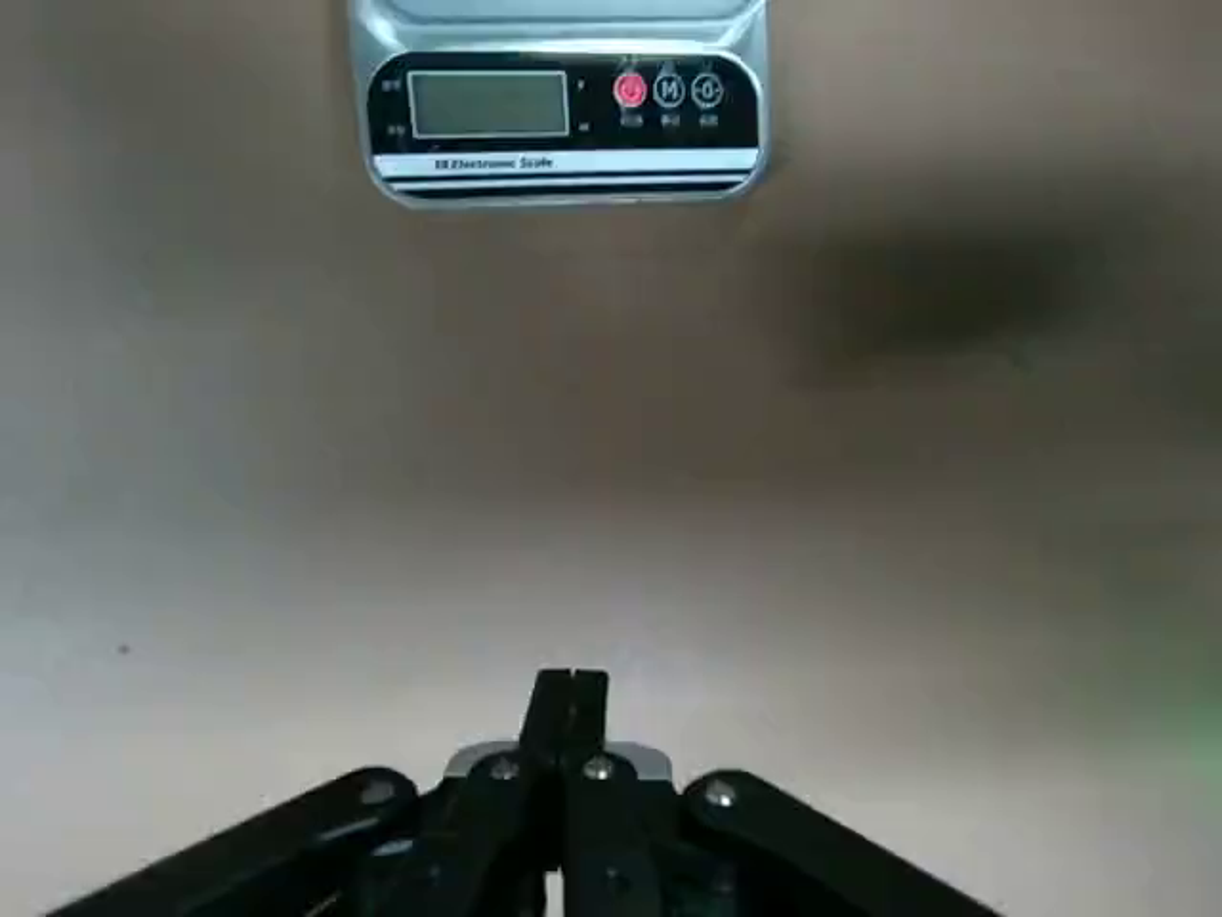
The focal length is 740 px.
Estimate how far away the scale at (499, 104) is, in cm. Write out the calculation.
Physical size ≈ 14.7 cm
Edges: (359, 103), (766, 103)
Size in the image = 766 - 359 = 407 px
Depth = focal length · physical size / size in the image = 740 · 14.7 / 407 = 26.7 cm
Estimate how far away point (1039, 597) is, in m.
0.36
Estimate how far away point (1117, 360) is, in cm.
34.8
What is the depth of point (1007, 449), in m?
0.34
